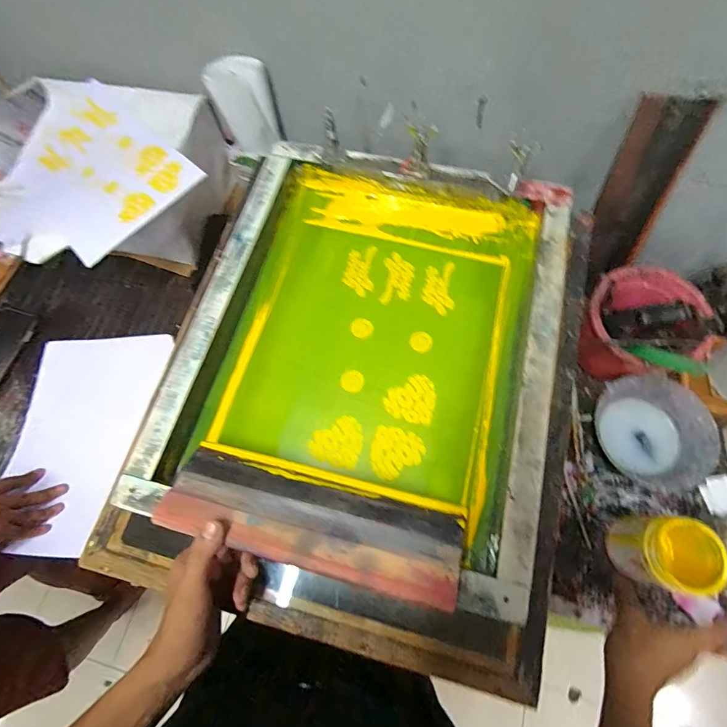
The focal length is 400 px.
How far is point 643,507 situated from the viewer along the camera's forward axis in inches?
22.07

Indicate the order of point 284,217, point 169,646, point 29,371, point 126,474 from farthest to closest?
point 29,371 > point 284,217 > point 126,474 > point 169,646

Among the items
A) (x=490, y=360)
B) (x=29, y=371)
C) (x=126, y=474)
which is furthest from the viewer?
(x=29, y=371)

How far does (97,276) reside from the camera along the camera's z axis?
0.749 metres

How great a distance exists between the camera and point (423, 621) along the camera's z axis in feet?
1.311

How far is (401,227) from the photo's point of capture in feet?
1.820

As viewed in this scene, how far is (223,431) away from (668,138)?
666 mm

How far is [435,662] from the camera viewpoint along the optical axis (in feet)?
1.262

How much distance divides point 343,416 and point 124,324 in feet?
1.722

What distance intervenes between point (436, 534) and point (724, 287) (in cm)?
53.0

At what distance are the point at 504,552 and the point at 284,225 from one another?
48.6cm

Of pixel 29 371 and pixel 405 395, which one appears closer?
pixel 405 395

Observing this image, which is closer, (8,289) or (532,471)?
(532,471)

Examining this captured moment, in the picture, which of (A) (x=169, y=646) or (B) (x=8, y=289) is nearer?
(A) (x=169, y=646)

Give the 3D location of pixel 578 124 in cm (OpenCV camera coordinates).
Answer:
(33.1, -36.7, 61.6)

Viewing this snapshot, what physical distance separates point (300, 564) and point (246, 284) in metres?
0.333

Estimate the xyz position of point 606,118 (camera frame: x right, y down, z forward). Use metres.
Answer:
(0.368, -0.369, 0.603)

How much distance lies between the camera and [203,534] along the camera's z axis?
0.343 meters

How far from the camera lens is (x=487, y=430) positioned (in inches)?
17.45

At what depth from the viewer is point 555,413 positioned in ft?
1.521

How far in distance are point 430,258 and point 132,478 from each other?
43.1cm

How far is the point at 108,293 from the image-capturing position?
746 millimetres

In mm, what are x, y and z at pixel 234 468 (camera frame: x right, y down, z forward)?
(-129, 106, 398)
